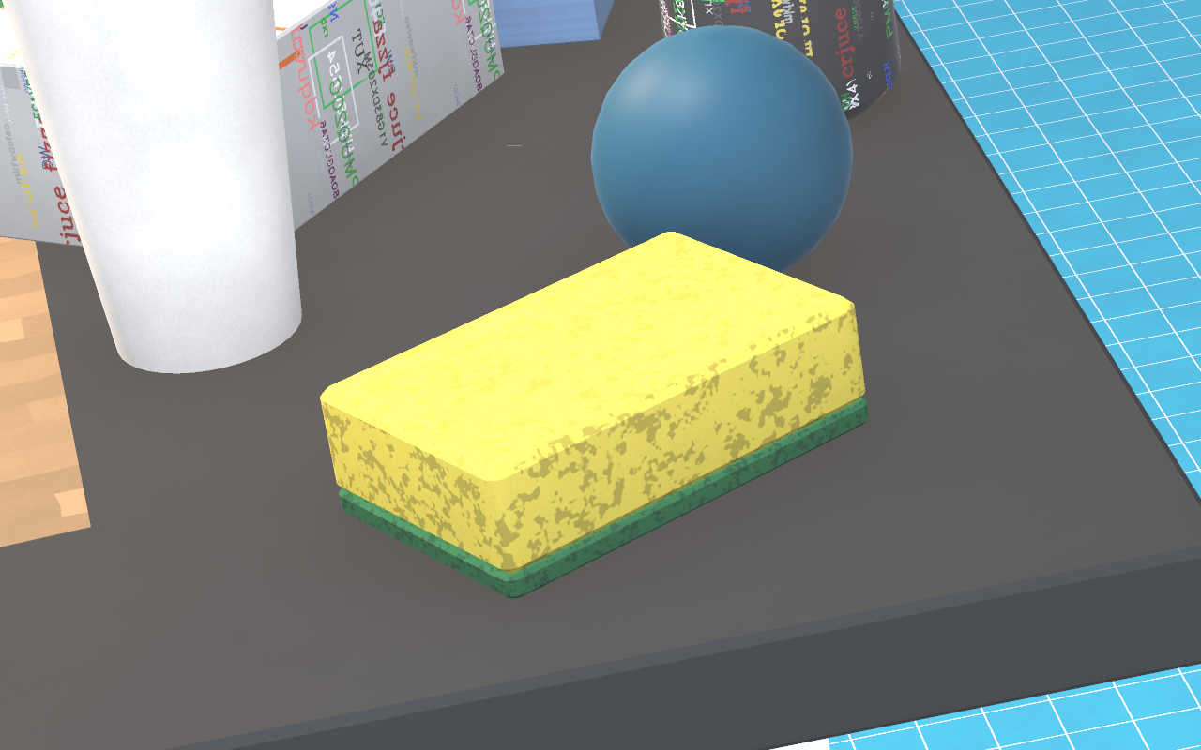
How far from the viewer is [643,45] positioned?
3.825ft

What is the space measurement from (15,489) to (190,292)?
72mm

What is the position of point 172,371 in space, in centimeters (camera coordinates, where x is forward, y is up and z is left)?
(100.6, 0.1, 11.0)

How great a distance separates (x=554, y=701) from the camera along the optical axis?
2.763ft

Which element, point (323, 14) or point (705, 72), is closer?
point (705, 72)

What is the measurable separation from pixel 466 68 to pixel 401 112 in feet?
0.116

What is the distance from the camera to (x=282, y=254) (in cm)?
100.5

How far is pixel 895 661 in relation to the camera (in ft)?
2.789

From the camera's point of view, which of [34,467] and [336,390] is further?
[34,467]

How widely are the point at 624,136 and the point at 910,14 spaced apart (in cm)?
253.5

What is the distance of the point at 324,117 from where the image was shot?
1.082 metres

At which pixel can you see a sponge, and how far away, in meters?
(594,411), 0.878 meters

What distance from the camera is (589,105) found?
1.129 m

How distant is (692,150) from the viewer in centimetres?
96.4

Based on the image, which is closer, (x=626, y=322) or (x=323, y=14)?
(x=626, y=322)

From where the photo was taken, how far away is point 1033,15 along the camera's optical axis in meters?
3.437

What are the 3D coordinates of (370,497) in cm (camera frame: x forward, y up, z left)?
(90.7, -2.8, 5.4)

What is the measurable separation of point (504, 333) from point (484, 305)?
95mm
